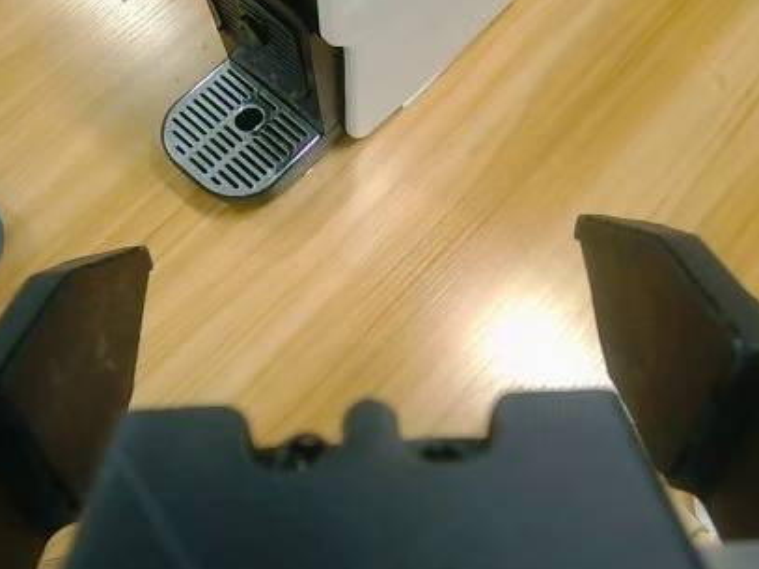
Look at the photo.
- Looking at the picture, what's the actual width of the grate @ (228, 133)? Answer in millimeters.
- 82 millimeters
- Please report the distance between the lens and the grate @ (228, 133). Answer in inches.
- 13.3 inches
